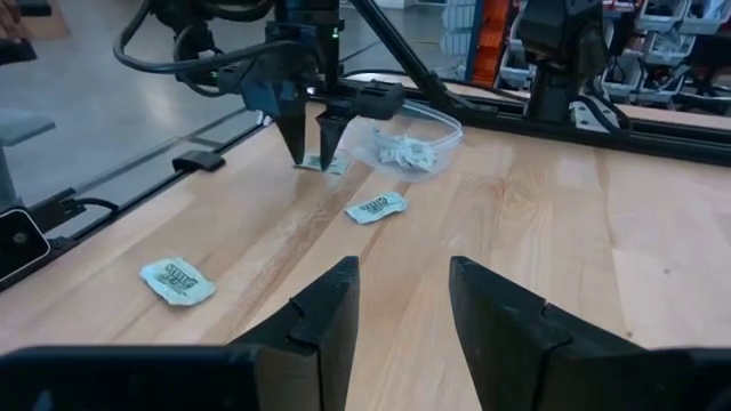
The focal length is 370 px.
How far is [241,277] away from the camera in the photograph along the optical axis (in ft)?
0.919

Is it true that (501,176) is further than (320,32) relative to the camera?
Yes

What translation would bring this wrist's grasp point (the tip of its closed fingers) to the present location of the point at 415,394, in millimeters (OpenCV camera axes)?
(16, 86, 98)

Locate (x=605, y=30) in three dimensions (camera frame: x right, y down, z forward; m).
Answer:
(1.107, -0.824, 1.697)

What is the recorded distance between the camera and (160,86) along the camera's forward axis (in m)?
3.264

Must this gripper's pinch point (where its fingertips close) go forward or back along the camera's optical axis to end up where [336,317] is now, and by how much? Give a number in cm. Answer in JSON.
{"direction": "back", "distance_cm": 4.0}

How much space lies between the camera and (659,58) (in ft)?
5.194

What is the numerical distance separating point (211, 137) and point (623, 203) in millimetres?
2465

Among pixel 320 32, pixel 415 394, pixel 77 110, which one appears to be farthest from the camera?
pixel 77 110

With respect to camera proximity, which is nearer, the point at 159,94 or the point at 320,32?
the point at 320,32

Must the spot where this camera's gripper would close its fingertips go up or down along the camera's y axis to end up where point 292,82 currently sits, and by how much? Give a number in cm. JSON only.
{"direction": "up", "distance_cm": 12.1}

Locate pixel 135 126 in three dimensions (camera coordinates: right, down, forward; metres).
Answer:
(-1.607, -0.568, 2.544)

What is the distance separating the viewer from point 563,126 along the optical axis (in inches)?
18.41

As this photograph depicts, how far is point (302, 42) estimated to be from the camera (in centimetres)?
30.8

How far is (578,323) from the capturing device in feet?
0.216

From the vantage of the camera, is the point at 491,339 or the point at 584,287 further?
the point at 584,287

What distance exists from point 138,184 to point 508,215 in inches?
81.78

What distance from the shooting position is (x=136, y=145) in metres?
2.302

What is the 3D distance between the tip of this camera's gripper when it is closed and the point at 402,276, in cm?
17.7

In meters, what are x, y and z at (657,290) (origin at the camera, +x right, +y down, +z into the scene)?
(0.214, 0.061, 0.270)

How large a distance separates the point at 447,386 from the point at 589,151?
37.8cm

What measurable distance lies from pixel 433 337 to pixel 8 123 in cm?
78.2

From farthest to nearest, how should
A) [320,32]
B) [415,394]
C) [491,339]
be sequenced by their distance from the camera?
[320,32], [415,394], [491,339]

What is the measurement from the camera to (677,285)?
274 millimetres

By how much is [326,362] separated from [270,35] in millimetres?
316

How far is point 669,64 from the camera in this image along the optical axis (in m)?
1.594

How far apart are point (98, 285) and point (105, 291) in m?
0.011
